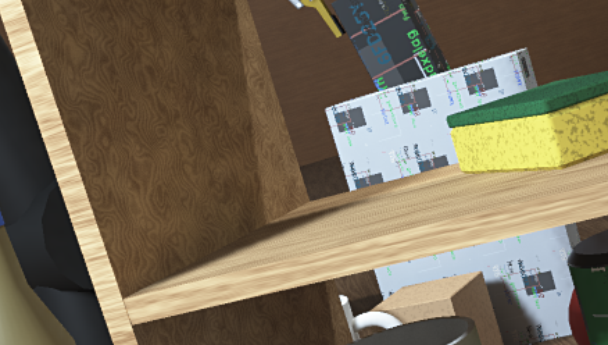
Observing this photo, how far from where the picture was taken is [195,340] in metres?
0.506

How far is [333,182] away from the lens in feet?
9.589

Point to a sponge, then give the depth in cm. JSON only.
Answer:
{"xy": [567, 121], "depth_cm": 44.4}

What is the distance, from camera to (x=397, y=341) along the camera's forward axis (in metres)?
0.533

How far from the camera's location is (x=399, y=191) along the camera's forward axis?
0.551 metres

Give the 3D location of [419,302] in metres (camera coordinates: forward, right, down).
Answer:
(0.797, 0.082, 0.093)

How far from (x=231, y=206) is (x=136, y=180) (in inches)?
2.97

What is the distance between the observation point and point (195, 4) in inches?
22.86

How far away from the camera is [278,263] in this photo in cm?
43.6

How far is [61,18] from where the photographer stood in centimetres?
48.0

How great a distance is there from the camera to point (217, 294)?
0.450 meters

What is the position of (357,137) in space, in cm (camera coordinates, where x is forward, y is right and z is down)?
(88.0, 4.2, -2.8)
